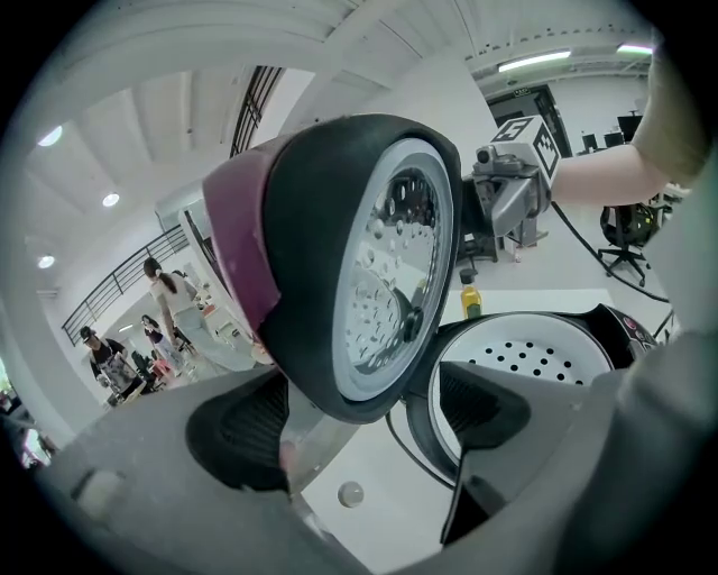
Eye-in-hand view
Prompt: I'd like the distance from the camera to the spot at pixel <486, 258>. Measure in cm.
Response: 197.4 centimeters.

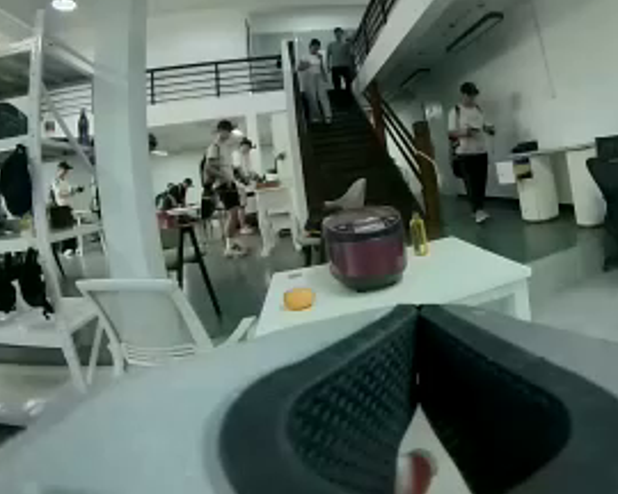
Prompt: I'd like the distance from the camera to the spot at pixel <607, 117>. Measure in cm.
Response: 213.7 centimeters.

